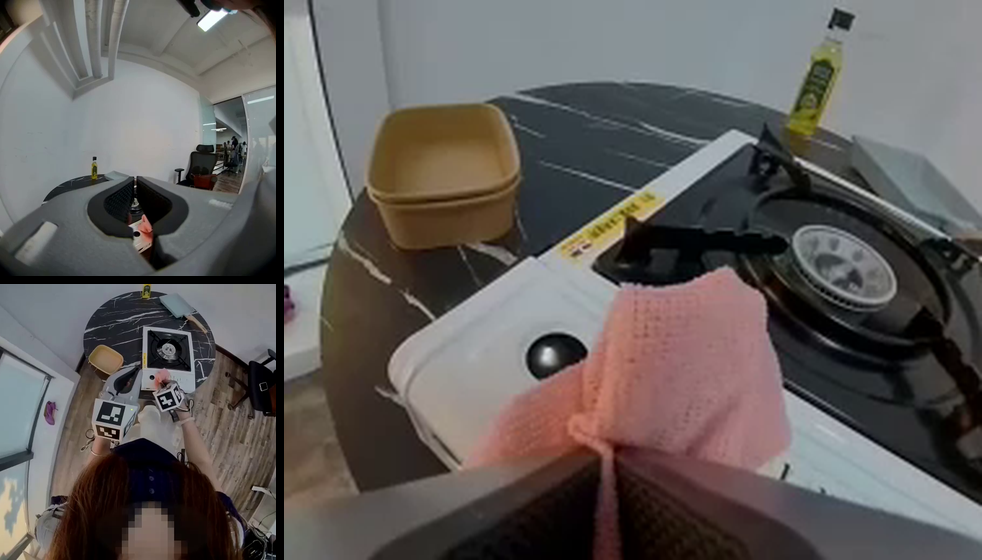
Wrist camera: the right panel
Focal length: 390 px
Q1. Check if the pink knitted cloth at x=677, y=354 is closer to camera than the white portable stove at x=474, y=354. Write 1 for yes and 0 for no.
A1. 1

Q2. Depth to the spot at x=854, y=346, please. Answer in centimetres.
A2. It's 16.8 centimetres away.

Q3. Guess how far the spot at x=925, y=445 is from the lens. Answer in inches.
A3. Roughly 5.4 inches.

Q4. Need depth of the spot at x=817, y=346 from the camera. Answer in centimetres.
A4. Somewhere near 16.7 centimetres.

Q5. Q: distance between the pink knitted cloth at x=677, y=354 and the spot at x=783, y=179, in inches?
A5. approx 8.3 inches

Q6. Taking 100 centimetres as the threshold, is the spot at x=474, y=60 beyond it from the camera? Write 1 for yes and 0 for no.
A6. 0

